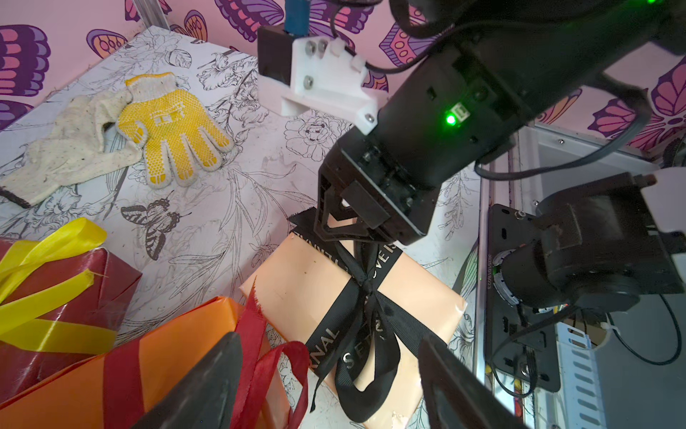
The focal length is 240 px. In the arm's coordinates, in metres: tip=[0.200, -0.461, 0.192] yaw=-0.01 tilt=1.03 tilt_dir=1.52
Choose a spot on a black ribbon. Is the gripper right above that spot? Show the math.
Black ribbon: at (363, 315)
Where the gripper would land: (322, 358)
Gap right in the picture ≈ 0.034 m
Gap up in the picture ≈ 0.030 m
Picture right, in the arm's axes = (cos(yaw), sin(yaw)) = (cos(-0.01), sin(-0.01)) = (1.000, -0.010)
Picture up, in the arm's axes = (-sin(yaw), cos(yaw)) = (0.010, 1.000)
Move = gap right × picture right + gap up × picture up = 0.034 × (1.000, -0.010) + 0.030 × (0.010, 1.000) = (0.034, 0.030) m
Goal = tip + move = (0.200, -0.461) + (0.034, 0.030) = (0.234, -0.431) m
Distance to move = √(0.034² + 0.030²) = 0.045 m
Lined up (within 0.02 m)? 0.045 ≥ 0.02, so no
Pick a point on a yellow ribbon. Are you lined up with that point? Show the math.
Yellow ribbon: at (79, 338)
Where the gripper would land: (322, 358)
Gap right in the picture ≈ -0.197 m
Gap up in the picture ≈ 0.013 m
Picture right, in the arm's axes = (cos(yaw), sin(yaw)) = (cos(-0.01), sin(-0.01)) = (1.000, -0.010)
Picture up, in the arm's axes = (-sin(yaw), cos(yaw)) = (0.010, 1.000)
Move = gap right × picture right + gap up × picture up = -0.197 × (1.000, -0.010) + 0.013 × (0.010, 1.000) = (-0.197, 0.015) m
Goal = tip + move = (0.200, -0.461) + (-0.197, 0.015) = (0.003, -0.446) m
Distance to move = √((-0.197)² + 0.015²) = 0.198 m
Lined up (within 0.02 m)? 0.198 ≥ 0.02, so no
